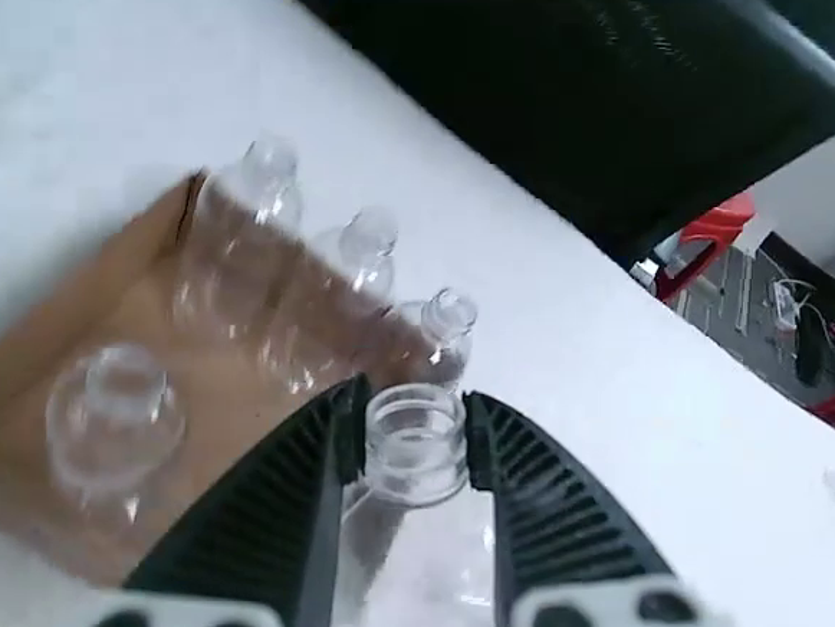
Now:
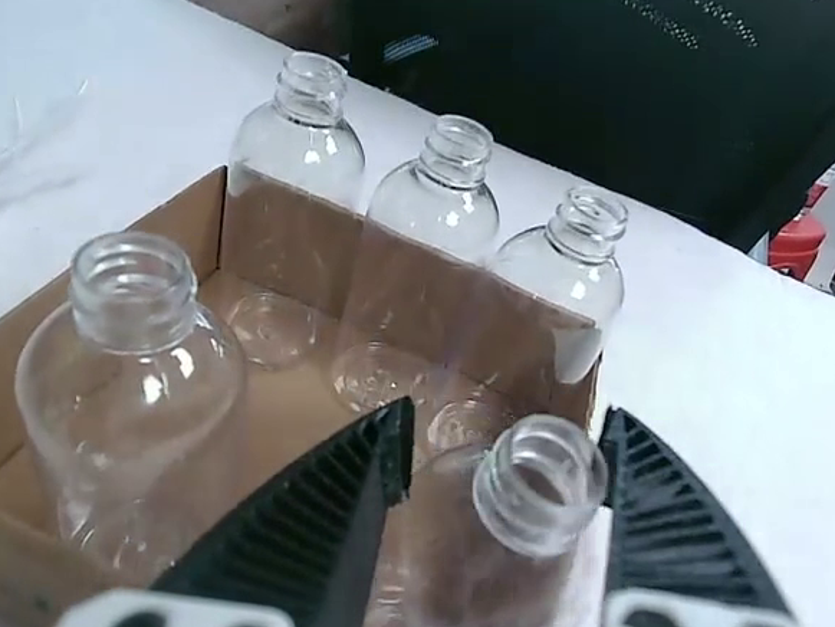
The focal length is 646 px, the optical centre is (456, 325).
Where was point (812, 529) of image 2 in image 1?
hidden
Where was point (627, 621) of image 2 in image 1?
on the gripper
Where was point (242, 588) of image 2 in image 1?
on the gripper
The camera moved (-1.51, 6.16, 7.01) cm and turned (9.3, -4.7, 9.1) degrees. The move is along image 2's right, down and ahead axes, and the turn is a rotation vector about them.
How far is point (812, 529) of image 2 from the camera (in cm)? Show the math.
Same point in image 1: hidden, so can't triangulate
Depth ≈ 26.9 cm
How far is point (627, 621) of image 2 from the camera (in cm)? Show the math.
Same point in image 1: it moves with the camera, so can't triangulate
Depth ≈ 7.5 cm
